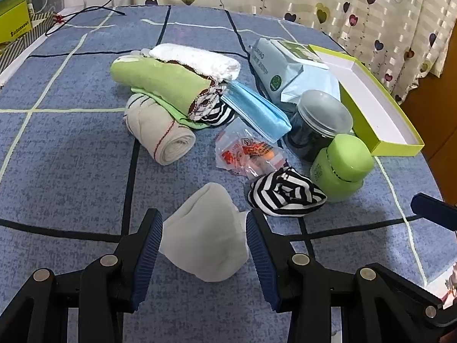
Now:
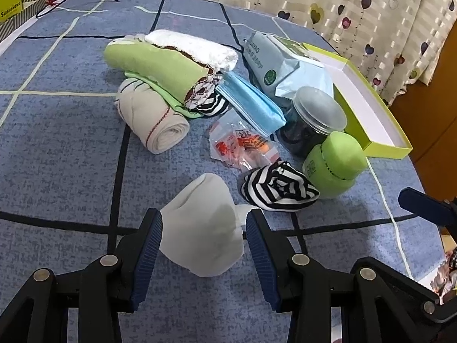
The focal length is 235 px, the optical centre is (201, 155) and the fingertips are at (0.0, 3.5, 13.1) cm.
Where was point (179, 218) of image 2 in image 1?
[185, 226]
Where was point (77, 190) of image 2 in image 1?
[91, 202]
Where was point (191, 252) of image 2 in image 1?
[198, 258]
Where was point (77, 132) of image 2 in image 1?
[89, 147]
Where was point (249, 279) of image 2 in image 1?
[255, 284]
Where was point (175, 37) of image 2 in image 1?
[178, 50]
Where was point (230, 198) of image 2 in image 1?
[232, 205]
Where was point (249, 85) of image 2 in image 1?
[253, 93]
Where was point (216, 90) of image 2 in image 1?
[221, 99]
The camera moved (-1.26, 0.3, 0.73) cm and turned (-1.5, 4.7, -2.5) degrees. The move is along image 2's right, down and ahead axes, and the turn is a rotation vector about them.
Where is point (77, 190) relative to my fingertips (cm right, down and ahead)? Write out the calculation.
In image 1: (91, 202)
Lens distortion: too large to triangulate
Depth by eye ≈ 18.0 cm
Right of the camera ≈ -10.6 cm
Down from the camera ≈ 3.0 cm
From the fingertips = (right, down, depth) - fingertips = (-10.6, 3.0, 18.0) - (0.0, 3.5, 13.1) = (-10.6, -0.5, 4.9) cm
Between the fingers? no
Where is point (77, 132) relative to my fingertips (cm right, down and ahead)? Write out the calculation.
In image 1: (89, 147)
Lens distortion: too large to triangulate
Depth by eye ≈ 21.6 cm
Right of the camera ≈ -12.8 cm
Down from the camera ≈ -2.4 cm
From the fingertips = (right, down, depth) - fingertips = (-12.8, -2.4, 21.6) - (0.0, 3.5, 13.1) = (-12.8, -5.9, 8.5) cm
Between the fingers? no
